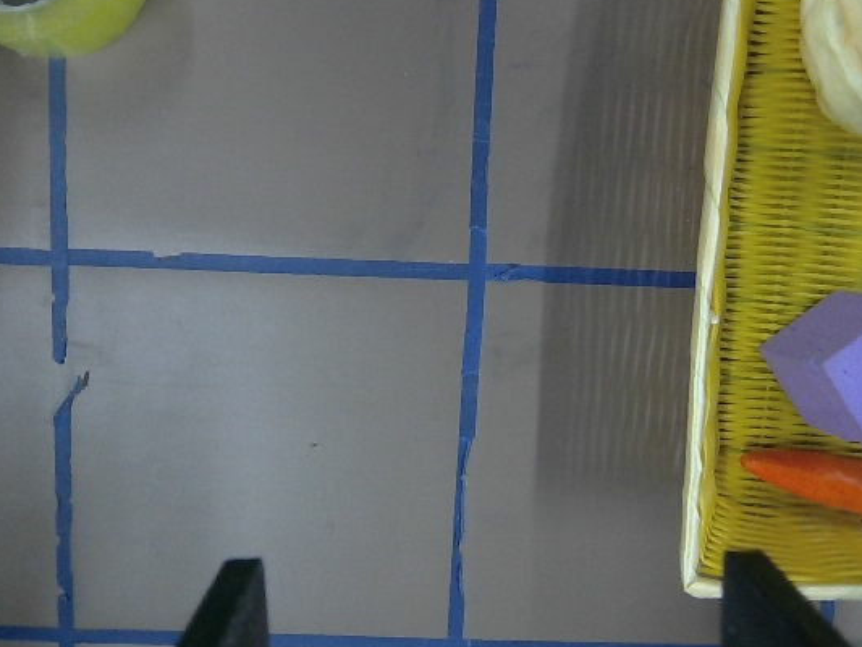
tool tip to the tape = 14 in.
